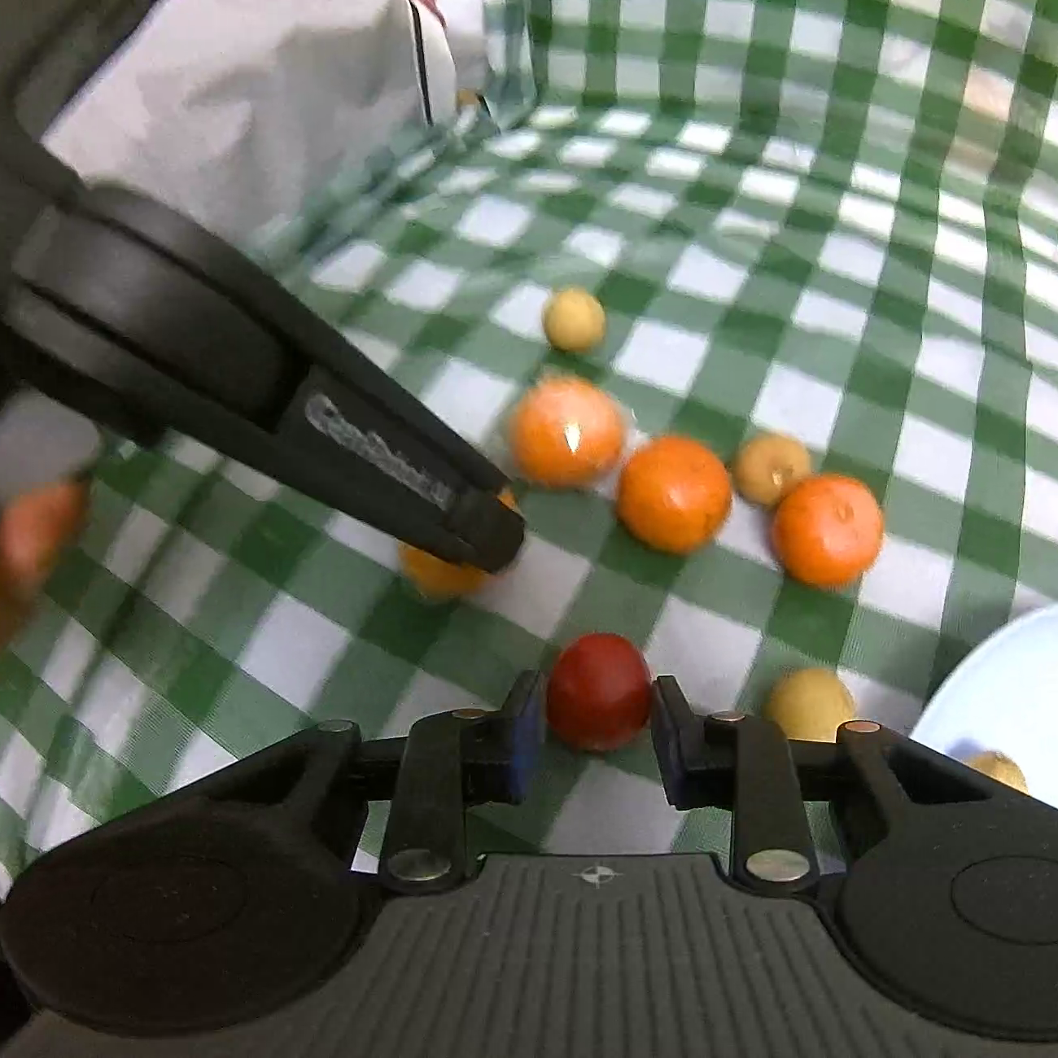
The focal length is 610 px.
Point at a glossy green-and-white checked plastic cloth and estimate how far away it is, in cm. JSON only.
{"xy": [950, 247], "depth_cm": 28.3}
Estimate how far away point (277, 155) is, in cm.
24.9
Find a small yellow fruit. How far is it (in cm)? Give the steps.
Location: (574, 317)
Edges: (543, 320), (605, 320)
Size in pixels = 605 − 543 = 62 px
True size ≈ 2.6 cm
Depth = focal length × true size ÷ size in pixels = 610 × 2.6 ÷ 62 = 25.6 cm
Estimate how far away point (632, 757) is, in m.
0.170
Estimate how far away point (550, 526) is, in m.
0.211
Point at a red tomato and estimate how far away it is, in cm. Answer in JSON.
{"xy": [597, 696], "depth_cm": 13.7}
